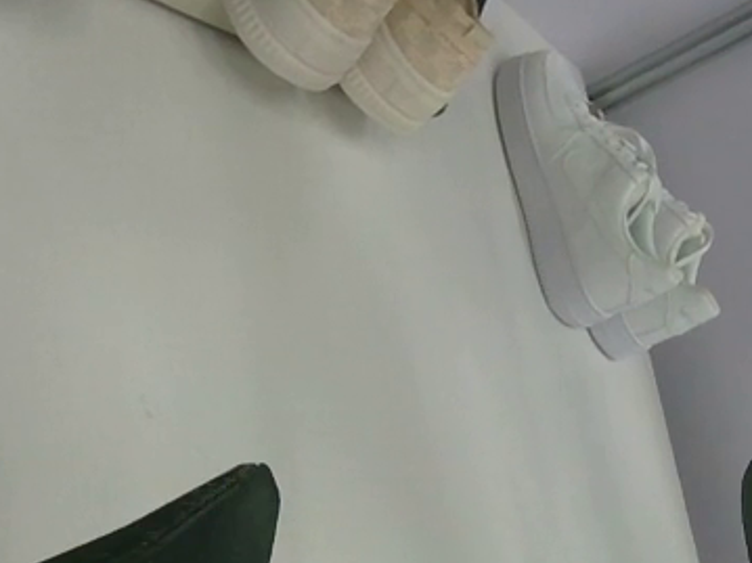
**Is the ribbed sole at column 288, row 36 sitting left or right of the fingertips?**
Left.

